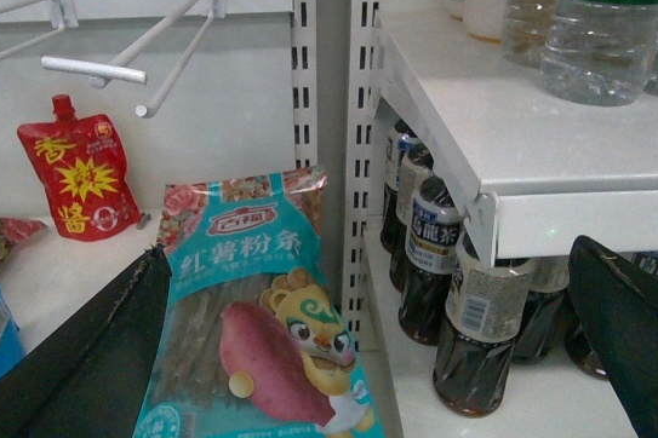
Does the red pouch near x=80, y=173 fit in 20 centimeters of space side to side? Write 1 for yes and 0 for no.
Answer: 1
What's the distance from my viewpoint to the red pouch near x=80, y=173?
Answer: Maybe 53.5 centimeters.
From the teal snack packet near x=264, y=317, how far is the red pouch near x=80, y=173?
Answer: About 28.1 centimeters, straight-line.
